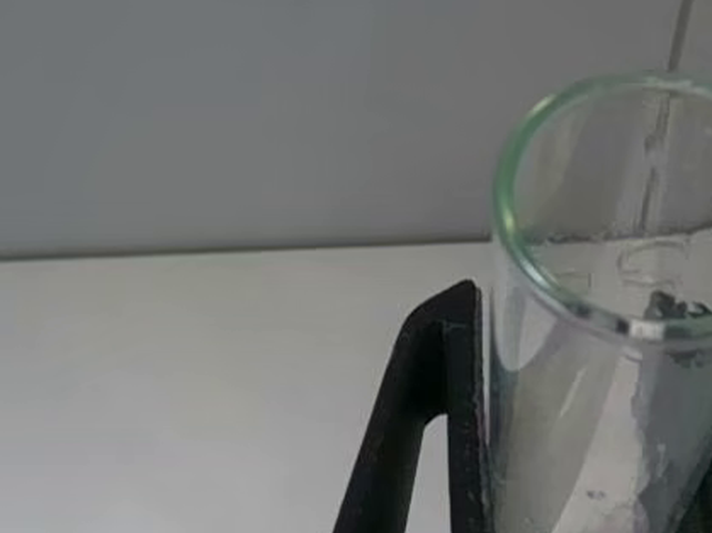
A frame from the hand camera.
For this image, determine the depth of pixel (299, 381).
39 cm
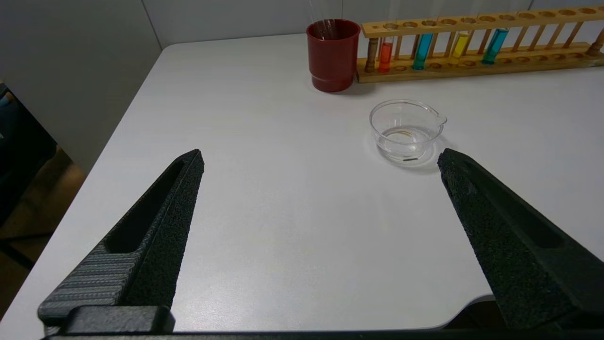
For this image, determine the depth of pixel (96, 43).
69 cm
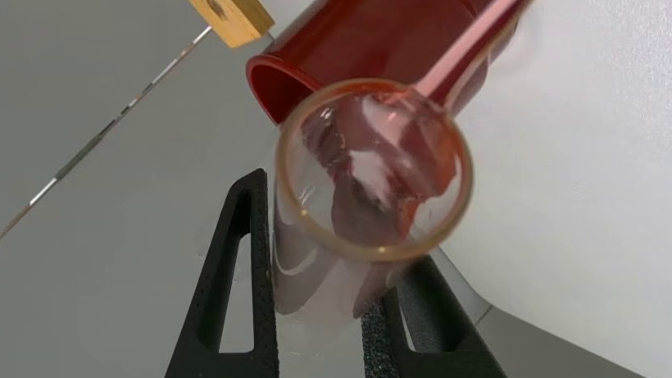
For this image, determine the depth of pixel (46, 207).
36 cm
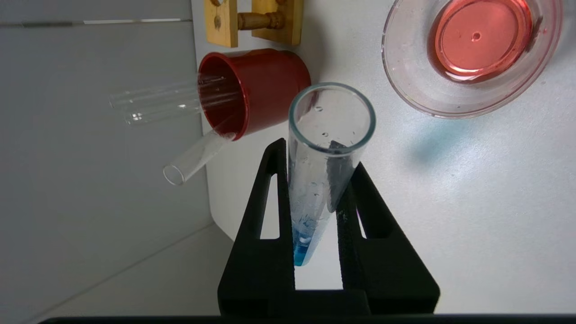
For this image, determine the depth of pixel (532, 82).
16 cm
